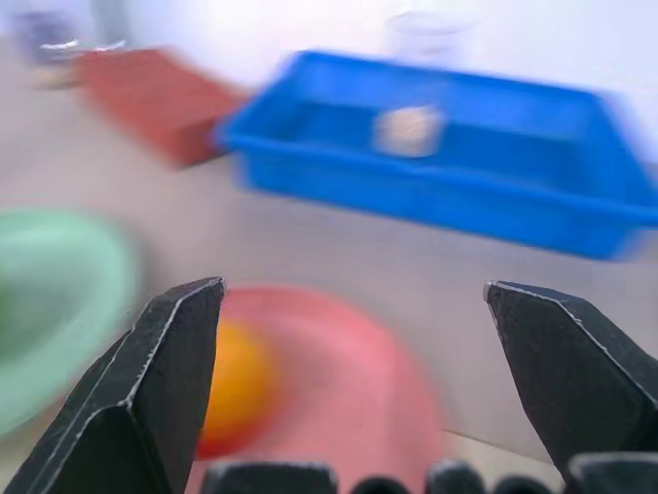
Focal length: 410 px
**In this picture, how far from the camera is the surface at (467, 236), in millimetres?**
About 347mm

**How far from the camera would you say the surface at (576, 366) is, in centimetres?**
About 6.9cm

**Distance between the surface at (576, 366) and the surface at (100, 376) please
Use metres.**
About 0.078m

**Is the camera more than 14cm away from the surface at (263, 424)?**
Yes

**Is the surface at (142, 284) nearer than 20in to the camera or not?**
Yes

